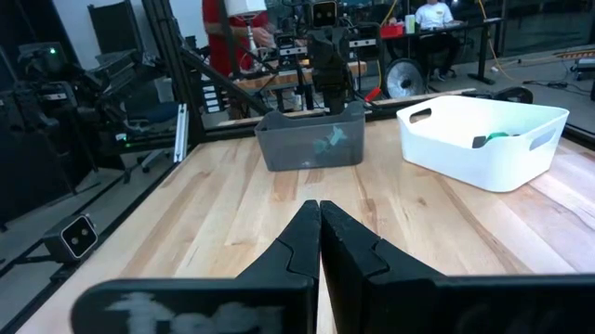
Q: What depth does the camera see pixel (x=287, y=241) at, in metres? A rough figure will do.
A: 0.07 m
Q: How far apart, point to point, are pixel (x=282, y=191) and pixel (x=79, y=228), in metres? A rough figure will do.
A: 0.28 m
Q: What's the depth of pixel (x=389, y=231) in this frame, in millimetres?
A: 358 mm
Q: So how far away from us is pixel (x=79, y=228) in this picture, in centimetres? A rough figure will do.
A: 39 cm
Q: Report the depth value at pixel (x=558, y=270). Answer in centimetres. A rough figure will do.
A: 27 cm
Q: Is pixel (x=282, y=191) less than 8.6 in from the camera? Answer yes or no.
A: No
